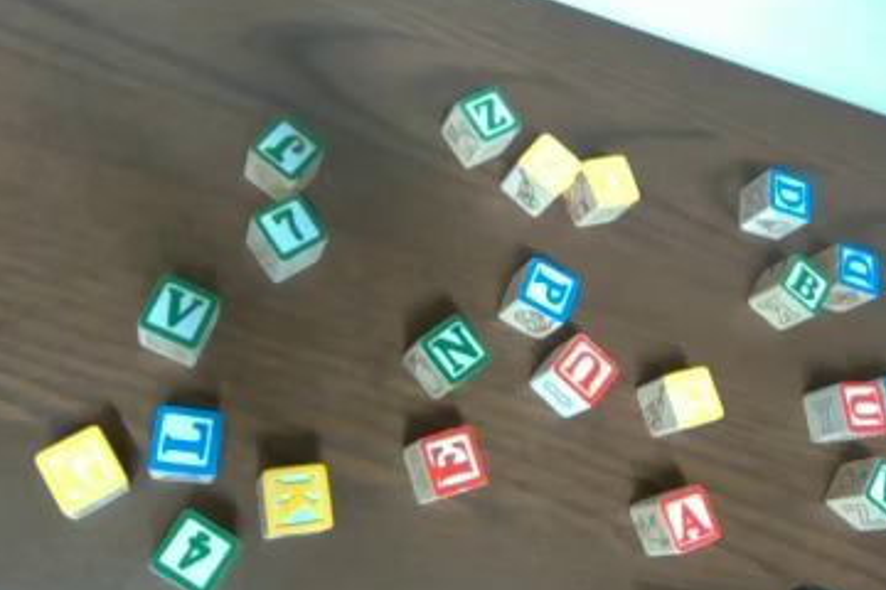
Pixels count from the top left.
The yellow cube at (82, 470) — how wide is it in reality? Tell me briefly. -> About 0.031 meters, judging by the image.
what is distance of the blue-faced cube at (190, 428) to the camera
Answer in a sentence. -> It's about 0.367 meters away.
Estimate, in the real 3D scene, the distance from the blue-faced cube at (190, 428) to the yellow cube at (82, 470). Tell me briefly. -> About 0.050 meters, straight-line.
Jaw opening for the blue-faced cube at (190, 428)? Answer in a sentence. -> I'd estimate 0.030 meters.
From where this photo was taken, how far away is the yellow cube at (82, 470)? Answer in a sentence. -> It's about 0.351 meters away.
